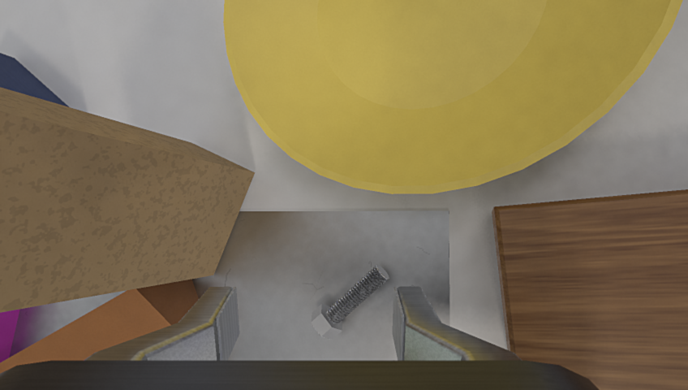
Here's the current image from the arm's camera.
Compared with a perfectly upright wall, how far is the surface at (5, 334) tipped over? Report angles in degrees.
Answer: 0 deg
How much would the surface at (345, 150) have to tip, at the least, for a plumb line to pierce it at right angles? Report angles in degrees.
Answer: 34 deg
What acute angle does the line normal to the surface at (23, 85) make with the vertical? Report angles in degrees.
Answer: 90 deg
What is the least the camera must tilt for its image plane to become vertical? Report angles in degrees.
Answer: 69 deg
